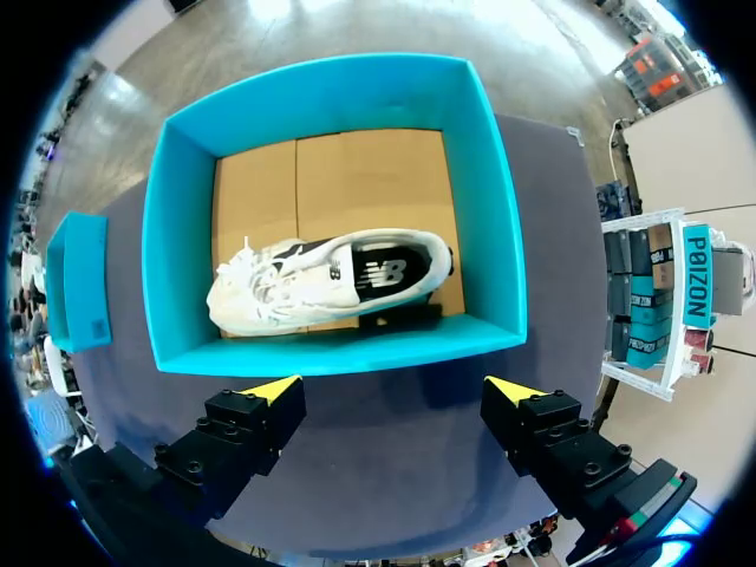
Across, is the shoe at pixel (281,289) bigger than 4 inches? No
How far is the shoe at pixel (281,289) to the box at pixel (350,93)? About 9.3 inches
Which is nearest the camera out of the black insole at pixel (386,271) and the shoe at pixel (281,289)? The shoe
